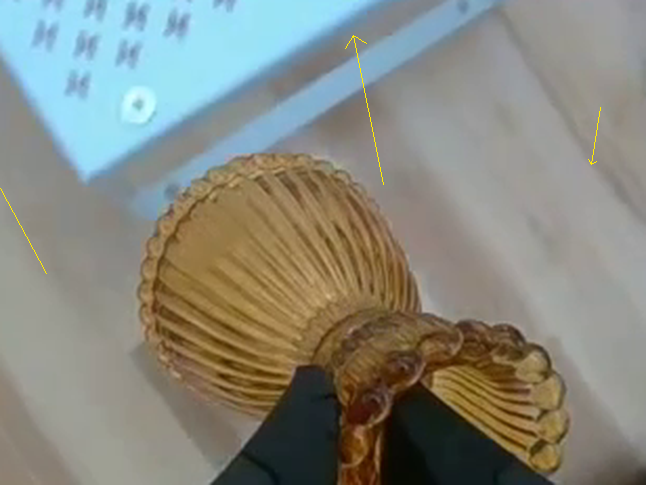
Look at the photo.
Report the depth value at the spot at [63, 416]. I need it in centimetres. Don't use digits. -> Thirty-one centimetres
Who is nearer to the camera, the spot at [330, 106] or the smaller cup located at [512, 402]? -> The smaller cup located at [512, 402]
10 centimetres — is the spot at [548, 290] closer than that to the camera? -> No
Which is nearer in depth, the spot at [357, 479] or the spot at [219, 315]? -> The spot at [357, 479]
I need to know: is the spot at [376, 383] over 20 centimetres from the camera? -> No
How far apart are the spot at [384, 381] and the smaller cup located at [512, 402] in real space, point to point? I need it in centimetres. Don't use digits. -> Three centimetres
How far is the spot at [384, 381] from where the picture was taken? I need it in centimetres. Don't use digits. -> Nine centimetres
